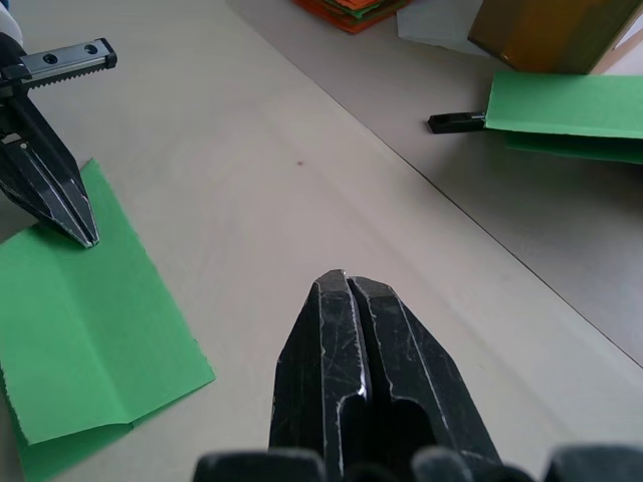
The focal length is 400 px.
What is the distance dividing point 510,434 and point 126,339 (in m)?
0.17

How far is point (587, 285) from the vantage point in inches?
8.77

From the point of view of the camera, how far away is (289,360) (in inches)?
2.67

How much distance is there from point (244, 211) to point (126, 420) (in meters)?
0.11

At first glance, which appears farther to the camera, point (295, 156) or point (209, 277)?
point (295, 156)

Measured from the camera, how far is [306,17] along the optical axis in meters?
0.35

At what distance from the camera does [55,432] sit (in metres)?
0.14

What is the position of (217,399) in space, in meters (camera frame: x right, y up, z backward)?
(-0.043, -0.067, -0.164)

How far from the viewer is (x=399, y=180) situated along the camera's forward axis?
0.820ft

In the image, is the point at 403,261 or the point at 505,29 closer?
the point at 403,261

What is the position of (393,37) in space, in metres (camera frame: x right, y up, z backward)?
(0.064, 0.180, -0.350)

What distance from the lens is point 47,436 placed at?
0.468 feet

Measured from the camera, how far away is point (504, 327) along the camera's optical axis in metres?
0.20

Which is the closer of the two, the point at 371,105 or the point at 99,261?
the point at 99,261

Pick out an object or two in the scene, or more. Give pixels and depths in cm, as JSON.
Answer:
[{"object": "green paper", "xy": [90, 330], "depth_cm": 17.1}]

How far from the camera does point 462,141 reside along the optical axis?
0.28 meters

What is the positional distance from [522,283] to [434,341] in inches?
6.84

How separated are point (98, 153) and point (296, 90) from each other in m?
0.14
